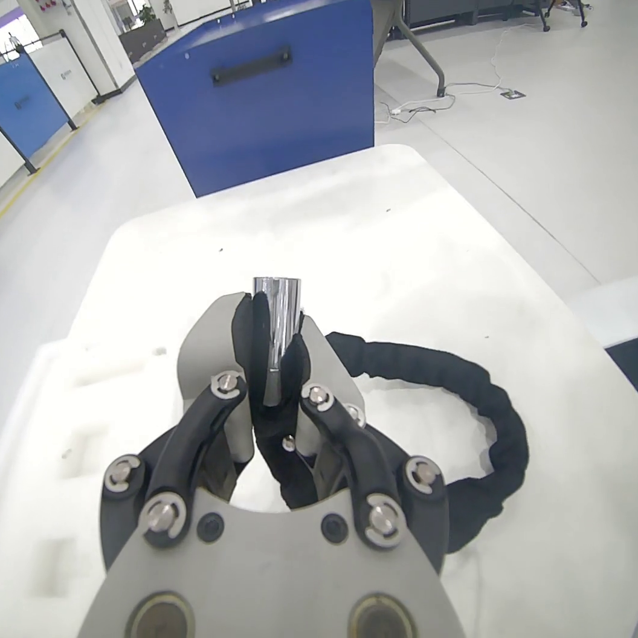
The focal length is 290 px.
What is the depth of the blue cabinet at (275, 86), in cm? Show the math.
Physical size ≈ 39.8 cm
Opposite edges: (159, 120), (372, 58)
Apparent size = √((372 − 159)² + (120 − 58)²) = 222 px
Depth = focal length × physical size ÷ apparent size = 290 × 39.8 ÷ 222 = 52.0 cm
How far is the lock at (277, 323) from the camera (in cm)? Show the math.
Physical size ≈ 4.9 cm
Opposite edges: (277, 277), (277, 405)
Apparent size = 405 − 277 = 128 px
Depth = focal length × physical size ÷ apparent size = 290 × 4.9 ÷ 128 = 11.1 cm
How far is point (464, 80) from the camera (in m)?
2.106
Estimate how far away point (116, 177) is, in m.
2.501
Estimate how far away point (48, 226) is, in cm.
223.7
